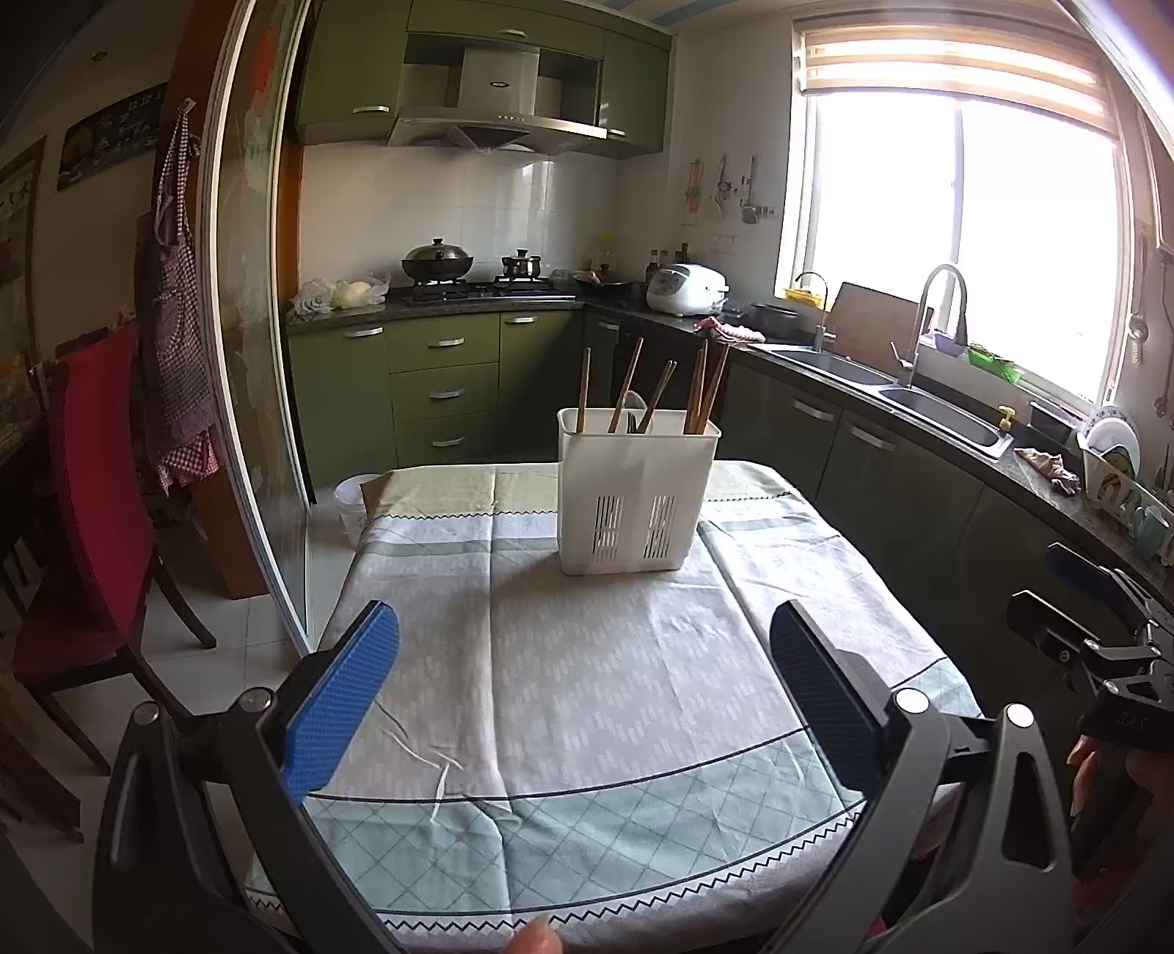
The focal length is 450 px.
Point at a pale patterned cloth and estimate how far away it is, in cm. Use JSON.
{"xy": [607, 660], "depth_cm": 35.6}
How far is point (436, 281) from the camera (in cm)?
174.5
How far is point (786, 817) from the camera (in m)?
0.223
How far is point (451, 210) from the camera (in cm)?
187.0
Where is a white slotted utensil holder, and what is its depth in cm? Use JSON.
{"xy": [637, 493], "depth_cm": 40.6}
